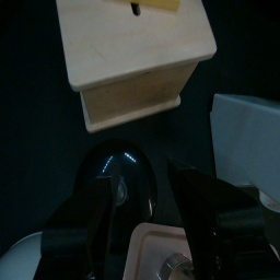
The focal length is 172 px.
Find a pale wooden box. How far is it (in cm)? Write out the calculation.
Position in the image: (137, 55)
Edges: (67, 67), (214, 43)
Apparent size = √((214 − 67)² + (67 − 43)²) = 149 px
Real size ≈ 14.4 cm
Distance from the camera = focal length × real size ÷ apparent size = 172 × 14.4 ÷ 149 = 16.6 cm
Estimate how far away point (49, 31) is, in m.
0.275
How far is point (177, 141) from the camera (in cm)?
26.8
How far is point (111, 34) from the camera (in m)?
0.160
